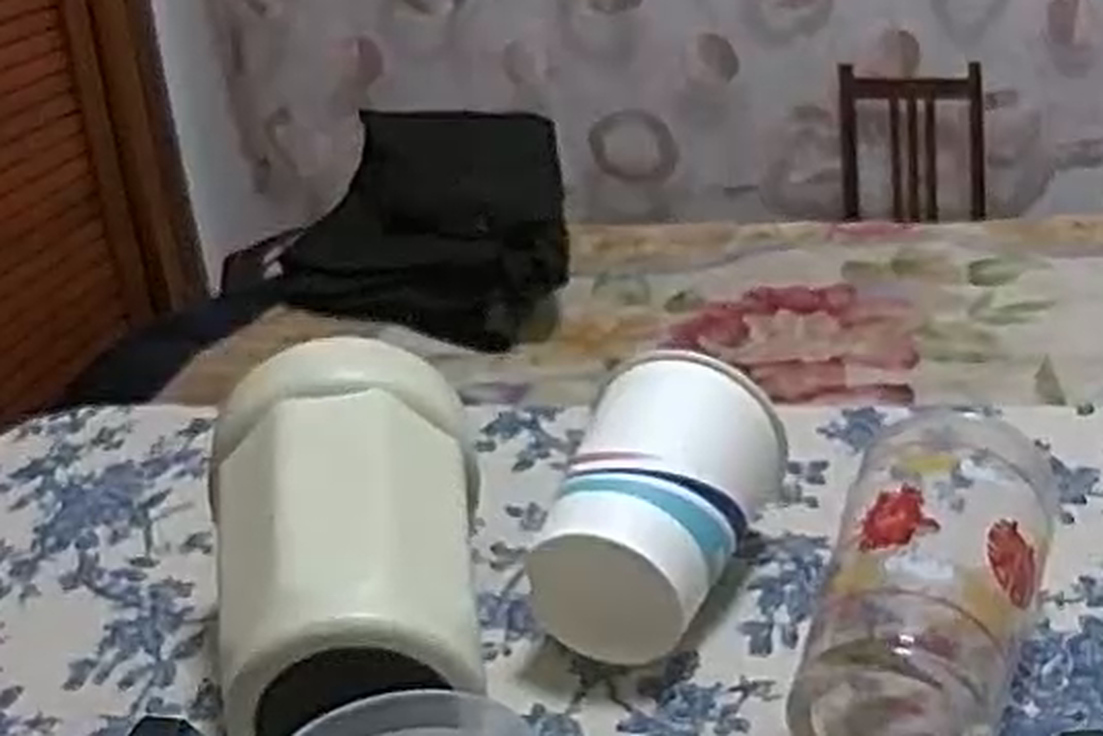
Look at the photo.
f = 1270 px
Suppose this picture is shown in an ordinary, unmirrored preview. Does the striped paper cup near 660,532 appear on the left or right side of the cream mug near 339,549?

right

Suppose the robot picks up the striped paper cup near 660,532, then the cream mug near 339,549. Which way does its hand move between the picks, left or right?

left

